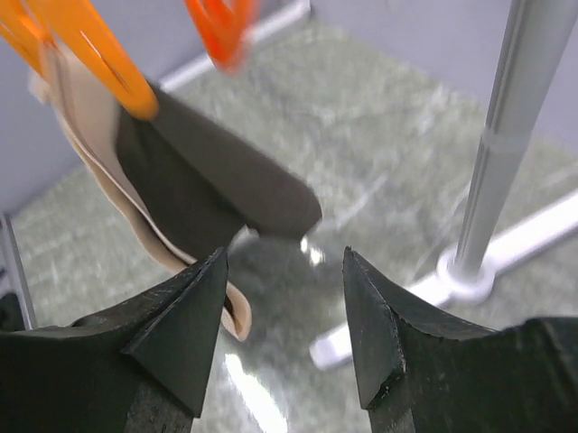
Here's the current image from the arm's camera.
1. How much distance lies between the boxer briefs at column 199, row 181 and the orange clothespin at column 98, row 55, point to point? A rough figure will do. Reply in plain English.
The boxer briefs at column 199, row 181 and the orange clothespin at column 98, row 55 are 12 cm apart.
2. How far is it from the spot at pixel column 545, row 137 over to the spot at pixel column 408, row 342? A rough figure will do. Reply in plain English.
A straight line from the spot at pixel column 545, row 137 to the spot at pixel column 408, row 342 would be 50 cm long.
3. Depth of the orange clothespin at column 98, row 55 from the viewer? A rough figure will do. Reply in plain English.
Seen from the camera, the orange clothespin at column 98, row 55 lies at a depth of 16 cm.
